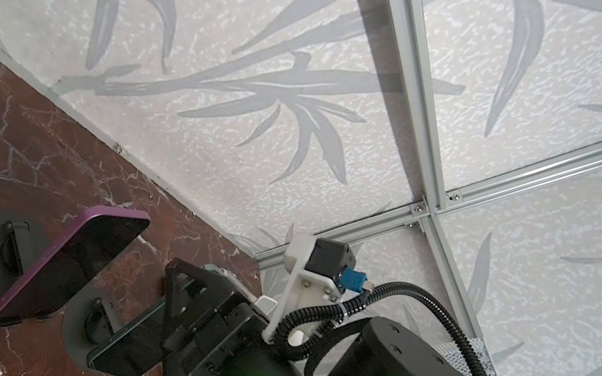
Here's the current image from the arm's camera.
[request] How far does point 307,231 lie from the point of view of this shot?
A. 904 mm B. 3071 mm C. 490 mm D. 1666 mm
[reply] A. 904 mm
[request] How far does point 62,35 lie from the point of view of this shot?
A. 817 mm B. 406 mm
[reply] B. 406 mm
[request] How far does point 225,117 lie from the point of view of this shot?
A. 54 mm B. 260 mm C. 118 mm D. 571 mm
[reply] D. 571 mm
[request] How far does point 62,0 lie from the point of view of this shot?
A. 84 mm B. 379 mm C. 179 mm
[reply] B. 379 mm
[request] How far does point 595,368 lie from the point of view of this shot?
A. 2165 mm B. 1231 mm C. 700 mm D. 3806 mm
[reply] C. 700 mm
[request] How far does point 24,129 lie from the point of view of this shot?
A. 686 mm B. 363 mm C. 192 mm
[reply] B. 363 mm
